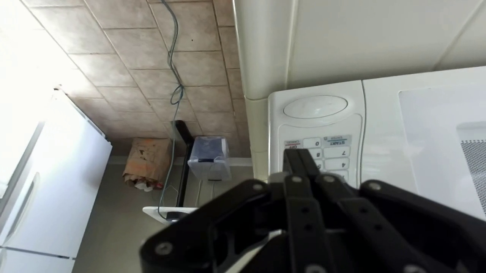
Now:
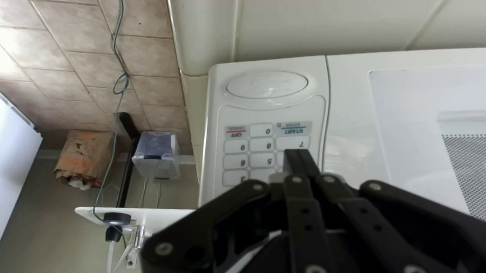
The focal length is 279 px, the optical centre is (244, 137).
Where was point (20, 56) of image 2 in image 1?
[94, 77]
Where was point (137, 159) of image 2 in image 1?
[192, 162]
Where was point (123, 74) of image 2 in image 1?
[179, 86]
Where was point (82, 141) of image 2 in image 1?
[145, 147]
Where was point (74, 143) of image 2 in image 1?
[138, 150]
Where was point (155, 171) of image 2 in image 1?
[208, 173]
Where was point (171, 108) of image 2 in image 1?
[221, 114]
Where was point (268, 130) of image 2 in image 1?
[317, 143]
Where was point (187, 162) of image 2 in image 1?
[237, 164]
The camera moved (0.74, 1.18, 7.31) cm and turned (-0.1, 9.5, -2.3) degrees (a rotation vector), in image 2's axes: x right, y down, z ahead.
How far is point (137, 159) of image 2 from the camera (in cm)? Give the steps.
Same point in image 1: (192, 162)
Lens distortion: small
Without the rotation = (192, 162) rotated by (0.1, -9.5, 2.3) degrees = (141, 160)
Parallax in x = 141 - 137 = 4 px, too small to triangulate
Depth: about 215.0 cm
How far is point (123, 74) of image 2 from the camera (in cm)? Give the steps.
Same point in image 1: (179, 86)
Lens distortion: small
Without the rotation = (179, 86) rotated by (0.1, -9.5, 2.3) degrees = (130, 79)
Parallax in x = 130 - 123 = 7 px, too small to triangulate
Depth: about 164.4 cm
